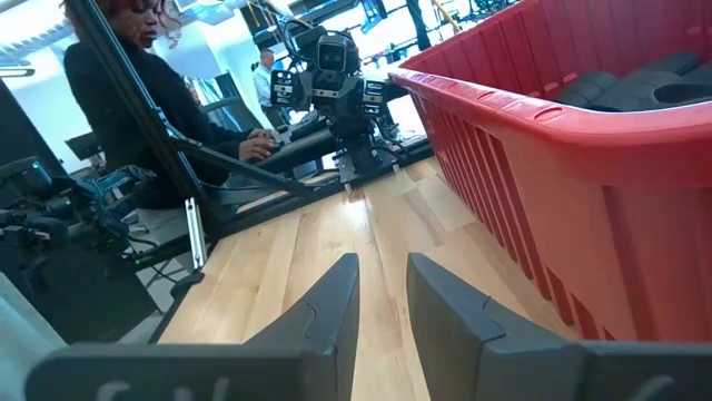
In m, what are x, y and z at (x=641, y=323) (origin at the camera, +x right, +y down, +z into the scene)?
(0.124, 0.052, 0.154)

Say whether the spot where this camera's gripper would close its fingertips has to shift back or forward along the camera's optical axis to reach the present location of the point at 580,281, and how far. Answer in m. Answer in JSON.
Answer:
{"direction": "forward", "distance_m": 0.093}

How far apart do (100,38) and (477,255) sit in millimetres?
698

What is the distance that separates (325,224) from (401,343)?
1.120 feet

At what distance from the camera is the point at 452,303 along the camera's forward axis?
2.85 inches

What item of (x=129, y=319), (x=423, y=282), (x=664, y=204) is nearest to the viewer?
(x=423, y=282)

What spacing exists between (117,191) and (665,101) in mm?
1045

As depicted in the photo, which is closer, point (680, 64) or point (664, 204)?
point (664, 204)

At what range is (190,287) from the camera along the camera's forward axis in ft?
2.032

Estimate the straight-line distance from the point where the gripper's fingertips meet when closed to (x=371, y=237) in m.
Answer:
0.426

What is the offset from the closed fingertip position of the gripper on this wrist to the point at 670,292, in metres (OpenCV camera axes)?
(0.104, 0.014, 0.020)

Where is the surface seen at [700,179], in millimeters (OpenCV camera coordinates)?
(88, -6, 90)

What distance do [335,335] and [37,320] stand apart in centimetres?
254.5

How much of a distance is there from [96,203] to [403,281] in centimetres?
77.7

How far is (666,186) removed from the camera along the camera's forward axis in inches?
3.78

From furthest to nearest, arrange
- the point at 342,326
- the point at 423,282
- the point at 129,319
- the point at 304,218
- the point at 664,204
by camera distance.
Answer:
the point at 129,319 → the point at 304,218 → the point at 664,204 → the point at 423,282 → the point at 342,326

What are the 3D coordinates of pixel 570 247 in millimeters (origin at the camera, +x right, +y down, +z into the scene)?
(117, 25, 194)

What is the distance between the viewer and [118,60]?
63.0 cm

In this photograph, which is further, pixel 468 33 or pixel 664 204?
pixel 468 33

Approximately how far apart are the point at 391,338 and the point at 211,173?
597mm

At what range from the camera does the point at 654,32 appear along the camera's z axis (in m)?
0.543

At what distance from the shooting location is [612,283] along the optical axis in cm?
16.1

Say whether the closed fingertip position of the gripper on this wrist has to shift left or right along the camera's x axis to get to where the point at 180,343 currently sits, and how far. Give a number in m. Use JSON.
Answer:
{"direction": "left", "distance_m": 0.239}

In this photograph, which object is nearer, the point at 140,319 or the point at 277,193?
the point at 277,193

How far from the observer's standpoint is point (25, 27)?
3811 mm

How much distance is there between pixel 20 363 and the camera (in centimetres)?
177.4

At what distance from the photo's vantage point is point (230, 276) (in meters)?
0.597
